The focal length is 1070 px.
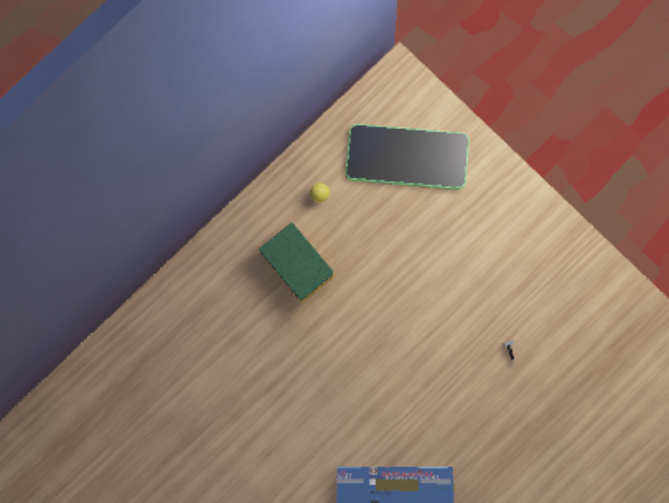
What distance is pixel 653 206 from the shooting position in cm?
199.8

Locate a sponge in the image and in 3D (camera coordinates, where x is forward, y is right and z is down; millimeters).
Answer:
[297,263], at (1337, -47, 14)

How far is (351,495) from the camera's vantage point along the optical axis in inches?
51.14

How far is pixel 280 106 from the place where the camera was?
1302 millimetres

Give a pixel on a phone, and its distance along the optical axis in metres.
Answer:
[407,157], 1.380 metres

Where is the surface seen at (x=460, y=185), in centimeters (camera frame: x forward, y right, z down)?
(137.2, 16.1, -8.4)

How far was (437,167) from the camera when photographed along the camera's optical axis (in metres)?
1.377

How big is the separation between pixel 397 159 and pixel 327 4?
0.949 feet

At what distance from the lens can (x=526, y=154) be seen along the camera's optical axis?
6.634 ft

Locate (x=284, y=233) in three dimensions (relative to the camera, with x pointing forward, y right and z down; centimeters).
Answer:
(134.4, -6.3, -2.3)

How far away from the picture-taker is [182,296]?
1367mm

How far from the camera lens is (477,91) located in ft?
6.711

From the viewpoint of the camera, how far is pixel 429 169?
137.7cm
